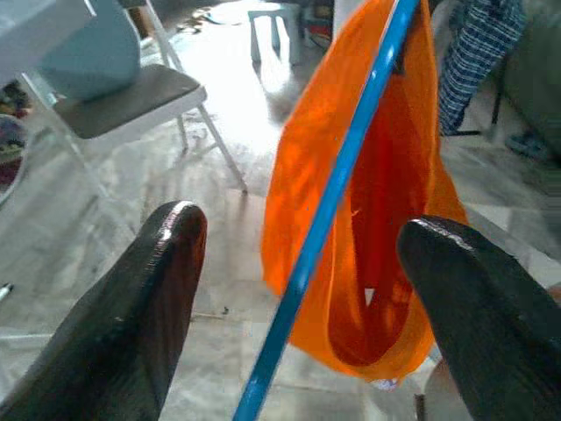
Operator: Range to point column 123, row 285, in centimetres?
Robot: 6.3 centimetres
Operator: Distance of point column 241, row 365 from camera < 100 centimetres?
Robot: yes
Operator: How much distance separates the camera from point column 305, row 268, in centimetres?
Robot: 11.4 centimetres
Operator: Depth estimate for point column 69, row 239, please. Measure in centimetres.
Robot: 115.4 centimetres
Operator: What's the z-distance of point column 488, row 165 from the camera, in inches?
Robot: 45.8 inches
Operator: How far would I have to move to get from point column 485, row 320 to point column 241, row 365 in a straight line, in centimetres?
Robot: 86.4 centimetres
